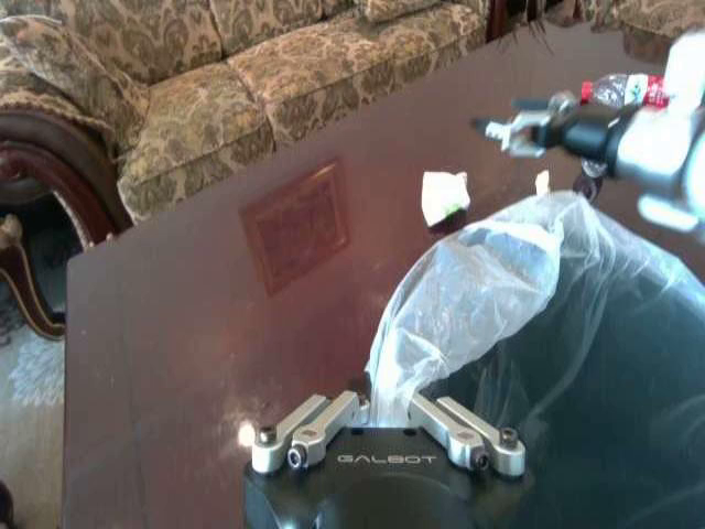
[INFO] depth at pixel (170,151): 1.21 metres
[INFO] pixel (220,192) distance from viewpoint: 0.90 metres
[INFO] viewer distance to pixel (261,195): 0.88 metres
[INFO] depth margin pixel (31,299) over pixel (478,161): 0.42 metres
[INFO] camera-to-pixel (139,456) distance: 0.53 metres
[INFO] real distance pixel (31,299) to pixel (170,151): 0.66 metres
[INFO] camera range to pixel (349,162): 0.92 metres
